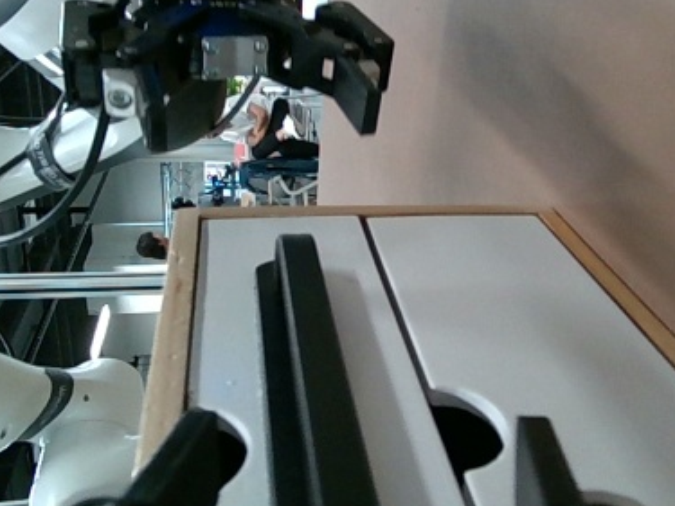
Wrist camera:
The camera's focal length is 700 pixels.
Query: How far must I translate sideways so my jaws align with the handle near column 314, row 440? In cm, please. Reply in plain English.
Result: Around 1.4 cm left.
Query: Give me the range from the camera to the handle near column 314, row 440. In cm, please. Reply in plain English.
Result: The depth is 17.1 cm.
